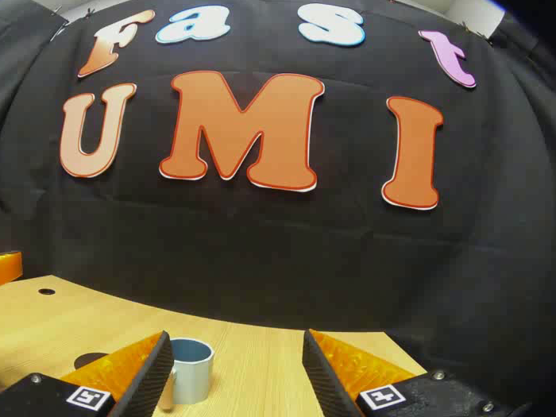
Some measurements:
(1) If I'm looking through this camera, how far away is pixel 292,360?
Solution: 38.2 centimeters
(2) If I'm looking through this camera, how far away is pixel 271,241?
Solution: 57.1 centimeters
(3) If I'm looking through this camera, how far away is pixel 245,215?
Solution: 56.8 centimeters
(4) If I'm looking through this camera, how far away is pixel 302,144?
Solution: 54.1 centimeters
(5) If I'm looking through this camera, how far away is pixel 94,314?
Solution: 39.7 centimeters
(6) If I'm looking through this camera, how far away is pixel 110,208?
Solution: 58.3 centimeters
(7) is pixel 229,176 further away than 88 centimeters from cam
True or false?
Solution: false
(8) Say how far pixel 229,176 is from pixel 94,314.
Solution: 46.7 centimeters
